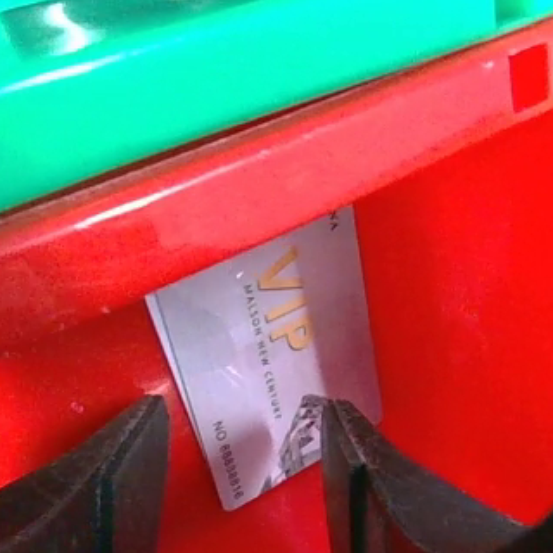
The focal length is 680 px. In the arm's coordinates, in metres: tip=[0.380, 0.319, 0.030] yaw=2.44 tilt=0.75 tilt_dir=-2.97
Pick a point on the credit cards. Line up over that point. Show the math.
Credit cards: at (266, 367)
Spot straight below the gripper: (223, 378)
Error right in the picture ≈ 0.012 m
Error up in the picture ≈ 0.001 m
Picture right, in the arm's axes = (cos(yaw), sin(yaw)) = (cos(2.44), sin(2.44)) = (-0.764, 0.645)
Picture up, in the arm's axes = (-sin(yaw), cos(yaw)) = (-0.645, -0.764)
Move = error right · picture right + error up · picture up = 0.012 · (-0.764, 0.645) + 0.001 · (-0.645, -0.764) = (-0.010, 0.007) m
Target = tip + move = (0.380, 0.319) + (-0.010, 0.007) = (0.370, 0.326) m
Length of the move = √((-0.010)² + 0.007²) = 0.012 m
Lined up before the move (within 0.02 m)? 0.012 < 0.02, so yes
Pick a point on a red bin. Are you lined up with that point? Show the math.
Red bin: at (517, 263)
Spot straight below the gripper: (223, 378)
Error right in the picture ≈ 0.036 m
Error up in the picture ≈ 0.035 m
Picture right, in the arm's axes = (cos(yaw), sin(yaw)) = (cos(2.44), sin(2.44)) = (-0.764, 0.645)
Picture up, in the arm's axes = (-sin(yaw), cos(yaw)) = (-0.645, -0.764)
Move = error right · picture right + error up · picture up = 0.036 · (-0.764, 0.645) + 0.035 · (-0.645, -0.764) = (-0.050, -0.004) m
Target = tip + move = (0.380, 0.319) + (-0.050, -0.004) = (0.330, 0.315) m
Length of the move = √((-0.050)² + (-0.004)²) = 0.050 m
Lined up (within 0.02 m)? 0.050 ≥ 0.02, so no
